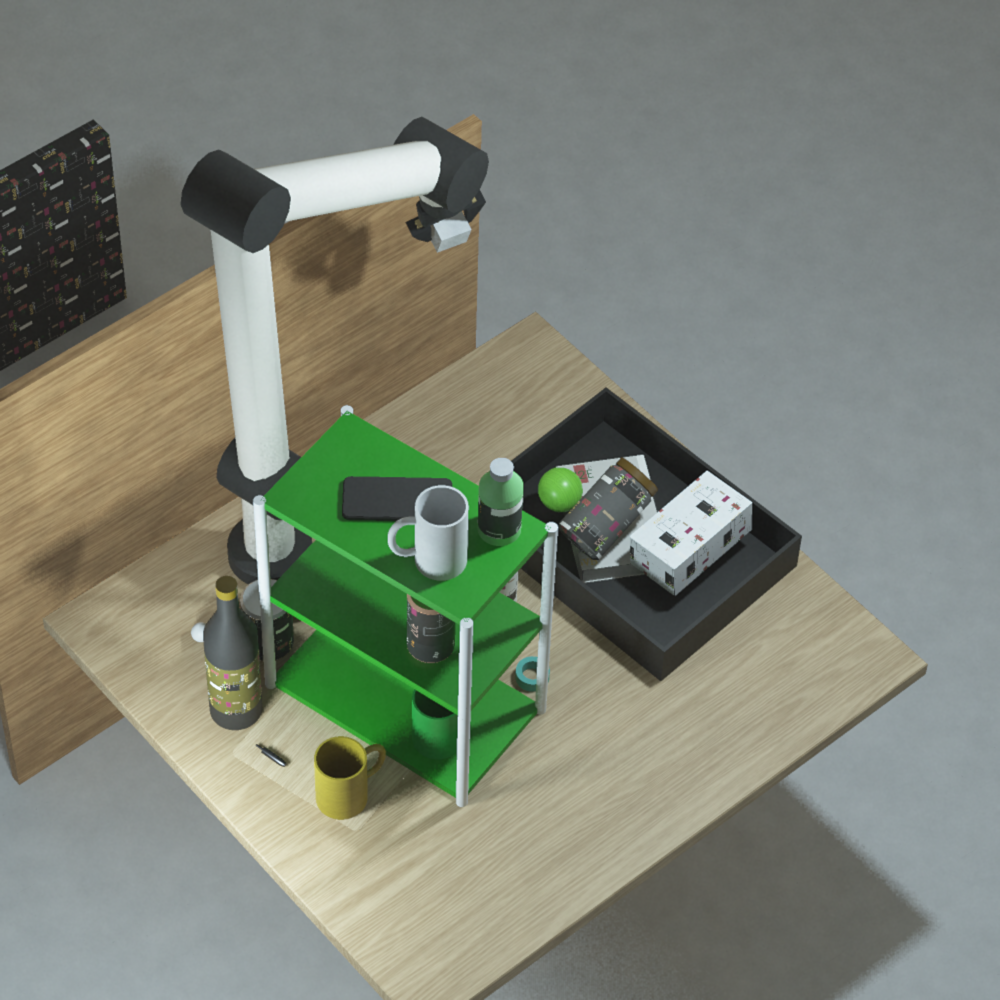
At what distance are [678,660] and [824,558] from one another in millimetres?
996

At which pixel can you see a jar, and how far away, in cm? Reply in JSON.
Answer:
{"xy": [608, 509], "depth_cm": 449.5}

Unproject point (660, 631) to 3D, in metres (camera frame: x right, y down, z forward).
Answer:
(0.236, 0.193, 4.519)

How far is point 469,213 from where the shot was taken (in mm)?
4474

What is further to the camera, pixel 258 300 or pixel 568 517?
pixel 568 517

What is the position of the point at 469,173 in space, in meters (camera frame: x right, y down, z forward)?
(-0.042, -0.451, 4.243)

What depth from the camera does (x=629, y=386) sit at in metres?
5.638

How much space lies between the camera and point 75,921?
4.923m

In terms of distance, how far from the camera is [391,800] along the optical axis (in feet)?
14.214

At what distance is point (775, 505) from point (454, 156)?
4.784ft

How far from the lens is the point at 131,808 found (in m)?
5.056

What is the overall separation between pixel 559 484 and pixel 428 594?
1.942 feet

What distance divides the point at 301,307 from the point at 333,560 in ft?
1.895

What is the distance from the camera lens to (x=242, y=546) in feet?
14.951

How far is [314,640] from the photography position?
448.2 centimetres

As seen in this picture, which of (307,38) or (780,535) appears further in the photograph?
(307,38)

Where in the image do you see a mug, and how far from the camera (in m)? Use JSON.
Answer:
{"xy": [343, 776], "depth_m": 4.350}

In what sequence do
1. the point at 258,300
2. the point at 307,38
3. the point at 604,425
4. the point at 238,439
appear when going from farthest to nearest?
the point at 307,38 > the point at 604,425 > the point at 238,439 > the point at 258,300

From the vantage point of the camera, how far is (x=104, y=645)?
176.54 inches
